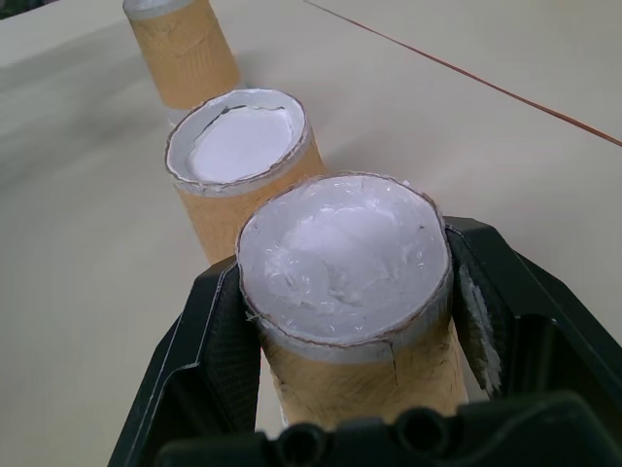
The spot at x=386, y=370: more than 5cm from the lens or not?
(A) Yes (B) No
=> A
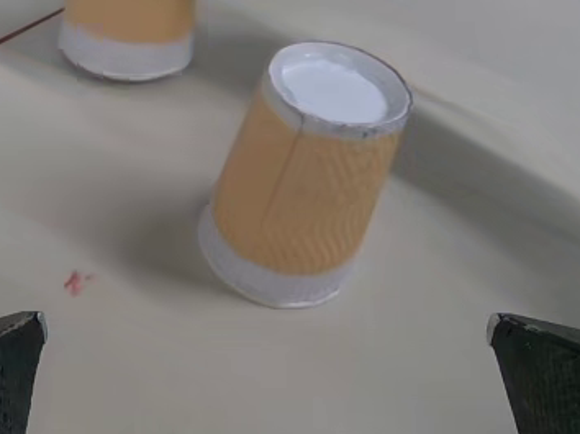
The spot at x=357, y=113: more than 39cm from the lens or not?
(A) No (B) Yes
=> A
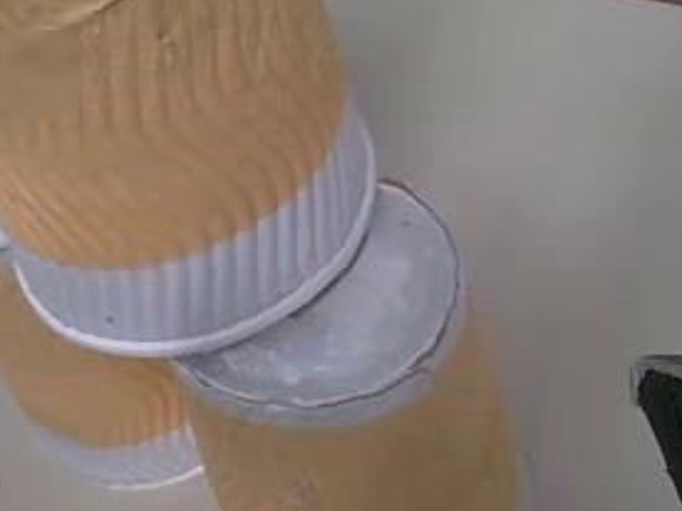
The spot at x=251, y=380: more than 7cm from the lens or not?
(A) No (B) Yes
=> B
